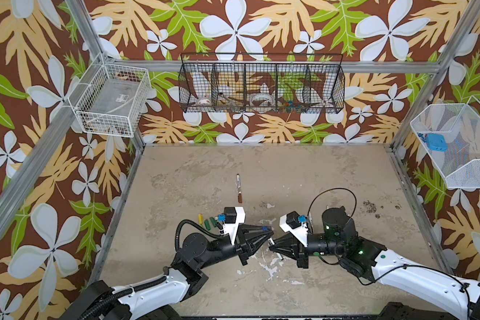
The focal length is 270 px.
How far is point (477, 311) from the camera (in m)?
0.420
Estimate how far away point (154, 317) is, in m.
0.610
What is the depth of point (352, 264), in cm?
60.0
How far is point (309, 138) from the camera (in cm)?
124.1
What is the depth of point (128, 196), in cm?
106.6
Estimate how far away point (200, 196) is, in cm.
105.3
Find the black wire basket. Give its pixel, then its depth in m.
(246, 82), 0.983 m
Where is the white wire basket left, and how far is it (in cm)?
(111, 100), 86.9 cm
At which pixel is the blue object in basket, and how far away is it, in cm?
(436, 141), 87.3 cm
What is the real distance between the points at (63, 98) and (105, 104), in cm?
11.8
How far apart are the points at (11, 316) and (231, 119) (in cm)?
90.1
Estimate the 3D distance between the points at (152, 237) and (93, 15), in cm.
74.3
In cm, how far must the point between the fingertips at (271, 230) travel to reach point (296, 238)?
7.7
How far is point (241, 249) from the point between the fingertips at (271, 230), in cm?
10.4
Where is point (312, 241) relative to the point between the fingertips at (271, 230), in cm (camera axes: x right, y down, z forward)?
10.2, 2.3, -3.0
